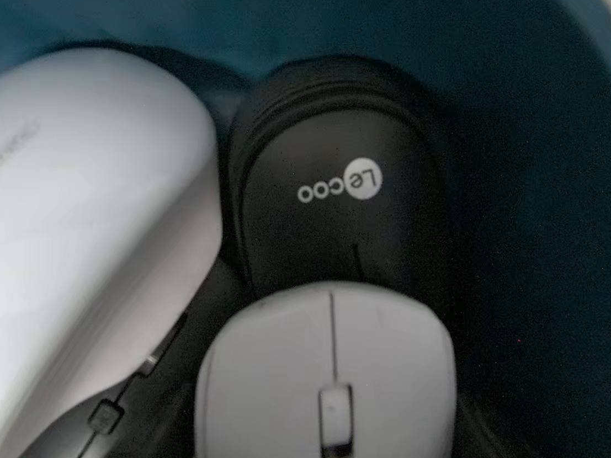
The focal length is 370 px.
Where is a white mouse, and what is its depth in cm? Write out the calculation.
Location: (327, 394)
Endpoints: (196, 406), (455, 406)
Size in pixels = 455 - 196 = 259 px
Physical size ~ 5.3 cm
Depth = focal length * physical size / size in pixels = 370 * 5.3 / 259 = 7.6 cm
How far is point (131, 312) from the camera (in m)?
0.08
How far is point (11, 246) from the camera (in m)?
0.07
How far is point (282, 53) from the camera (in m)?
0.10
